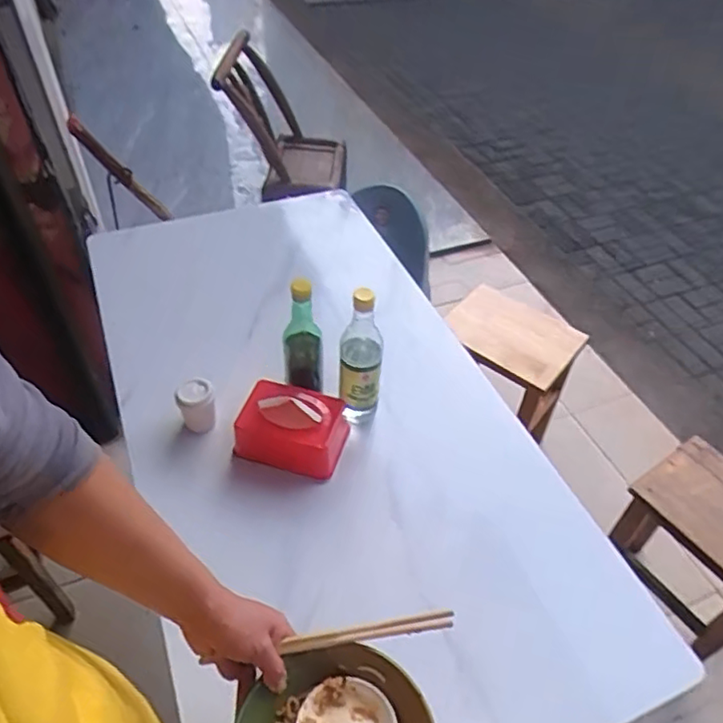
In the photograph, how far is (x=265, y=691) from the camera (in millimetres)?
603

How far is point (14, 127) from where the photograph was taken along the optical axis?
4.123 ft

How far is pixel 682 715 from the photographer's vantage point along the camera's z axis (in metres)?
1.289

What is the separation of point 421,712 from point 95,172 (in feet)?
5.413

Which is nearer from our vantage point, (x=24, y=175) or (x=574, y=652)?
(x=574, y=652)

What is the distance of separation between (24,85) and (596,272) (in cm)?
202.5

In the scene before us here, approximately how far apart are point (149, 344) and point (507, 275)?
140.4cm

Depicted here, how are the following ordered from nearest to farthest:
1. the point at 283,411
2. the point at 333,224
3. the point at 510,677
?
1. the point at 510,677
2. the point at 283,411
3. the point at 333,224

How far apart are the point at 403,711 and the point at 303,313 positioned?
0.537 metres

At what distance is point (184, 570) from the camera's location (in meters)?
0.570

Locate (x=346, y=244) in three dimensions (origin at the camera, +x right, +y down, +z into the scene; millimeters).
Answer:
(-35, -271, 1428)

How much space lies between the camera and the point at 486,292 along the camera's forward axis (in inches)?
62.94

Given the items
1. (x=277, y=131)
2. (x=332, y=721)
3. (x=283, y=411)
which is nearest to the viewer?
(x=332, y=721)

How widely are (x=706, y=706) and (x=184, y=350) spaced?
135.8 cm

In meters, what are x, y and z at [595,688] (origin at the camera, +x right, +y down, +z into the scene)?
(0.281, 0.394, 0.738)

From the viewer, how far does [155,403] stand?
1358mm

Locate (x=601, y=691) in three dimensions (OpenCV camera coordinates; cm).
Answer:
(28.8, 39.5, 73.6)

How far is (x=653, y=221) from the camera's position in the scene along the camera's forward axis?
2.486 m

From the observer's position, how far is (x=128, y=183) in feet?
5.810

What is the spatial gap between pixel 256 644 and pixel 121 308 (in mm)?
1064

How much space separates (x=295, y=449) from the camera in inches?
34.74

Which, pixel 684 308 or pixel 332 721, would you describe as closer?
pixel 332 721
